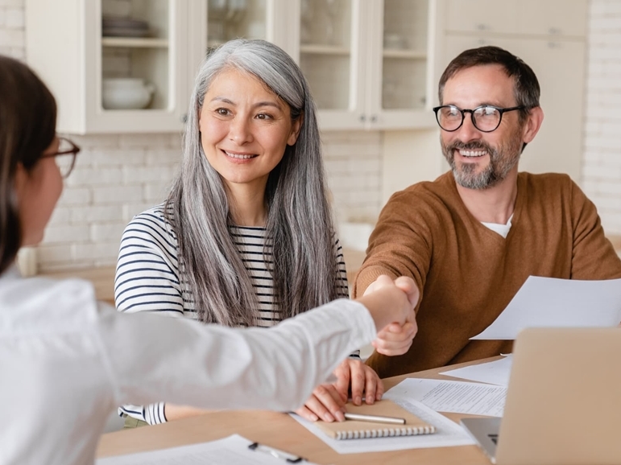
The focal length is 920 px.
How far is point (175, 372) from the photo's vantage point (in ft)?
3.50

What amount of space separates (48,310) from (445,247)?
1.56 m

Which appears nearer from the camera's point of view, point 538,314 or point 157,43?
point 538,314

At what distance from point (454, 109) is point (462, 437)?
1179 mm

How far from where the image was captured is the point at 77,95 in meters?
3.35

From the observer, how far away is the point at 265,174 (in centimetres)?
226

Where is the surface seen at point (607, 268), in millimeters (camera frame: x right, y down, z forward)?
(826, 100, 2551)

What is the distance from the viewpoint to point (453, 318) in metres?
2.41

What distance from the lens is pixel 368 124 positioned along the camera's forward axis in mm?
4210

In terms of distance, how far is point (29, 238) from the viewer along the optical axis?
3.63 feet

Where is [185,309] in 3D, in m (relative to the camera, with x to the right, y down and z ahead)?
(-0.28, 0.17, 2.08)

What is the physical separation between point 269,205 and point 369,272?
0.34 meters

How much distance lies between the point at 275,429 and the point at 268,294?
640 mm

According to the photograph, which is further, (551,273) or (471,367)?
(551,273)

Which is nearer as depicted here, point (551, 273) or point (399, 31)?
point (551, 273)

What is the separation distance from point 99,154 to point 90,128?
0.43m

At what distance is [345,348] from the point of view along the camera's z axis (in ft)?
4.11

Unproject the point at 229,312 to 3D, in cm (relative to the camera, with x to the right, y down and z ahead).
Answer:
(-18, 18, 210)

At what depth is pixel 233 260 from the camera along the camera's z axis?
2141 mm

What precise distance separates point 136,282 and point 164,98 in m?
1.72

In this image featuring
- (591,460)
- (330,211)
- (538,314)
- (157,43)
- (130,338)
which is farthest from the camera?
(157,43)

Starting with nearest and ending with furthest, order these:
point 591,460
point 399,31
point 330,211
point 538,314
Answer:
point 591,460
point 538,314
point 330,211
point 399,31

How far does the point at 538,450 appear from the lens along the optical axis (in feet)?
4.51
